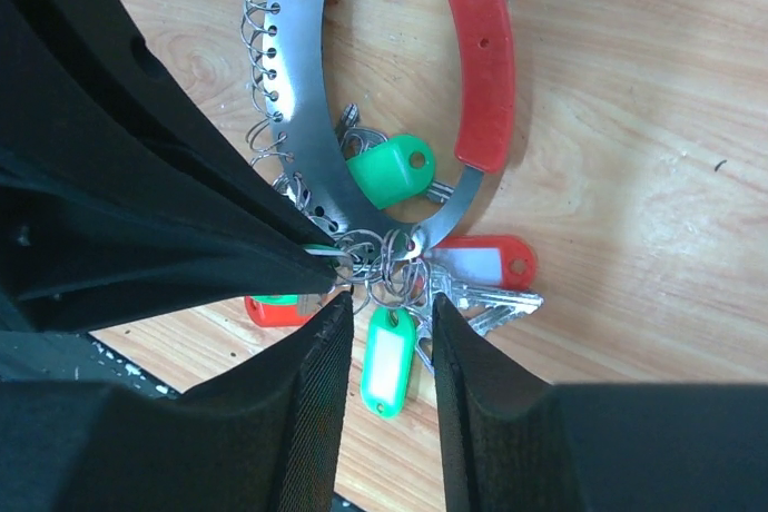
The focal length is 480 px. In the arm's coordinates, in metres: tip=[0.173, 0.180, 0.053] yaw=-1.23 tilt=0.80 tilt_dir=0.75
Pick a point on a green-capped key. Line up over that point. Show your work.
Green-capped key: pixel (390, 344)
Going straight down, the gripper lands at: (429, 282)
Gap right in the image ≈ -0.017 m
Gap up in the image ≈ -0.027 m
Image right, in the arm's axes = (cos(yaw), sin(yaw)) = (cos(-1.23), sin(-1.23)) = (0.334, -0.942)
Image up, in the arm's axes = (-sin(yaw), cos(yaw)) = (0.942, 0.334)
Move = gap right × image right + gap up × image up = -0.017 × (0.334, -0.942) + (-0.027) × (0.942, 0.334) = (-0.031, 0.007) m
Goal = tip + move = (0.173, 0.180) + (-0.031, 0.007) = (0.142, 0.187) m
Distance to move = √((-0.031)² + 0.007²) = 0.032 m
Lined up to begin with (within 0.02 m)? 0.032 ≥ 0.02, so no
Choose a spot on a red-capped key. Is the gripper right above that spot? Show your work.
Red-capped key: pixel (489, 261)
Going straight down, the gripper lands at: (429, 282)
Gap right in the image ≈ 0.021 m
Gap up in the image ≈ 0.009 m
Image right, in the arm's axes = (cos(yaw), sin(yaw)) = (cos(-1.23), sin(-1.23)) = (0.334, -0.942)
Image up, in the arm's axes = (-sin(yaw), cos(yaw)) = (0.942, 0.334)
Move = gap right × image right + gap up × image up = 0.021 × (0.334, -0.942) + 0.009 × (0.942, 0.334) = (0.015, -0.017) m
Goal = tip + move = (0.173, 0.180) + (0.015, -0.017) = (0.188, 0.163) m
Distance to move = √(0.015² + (-0.017)²) = 0.023 m
Lined up (within 0.02 m)? 0.023 ≥ 0.02, so no
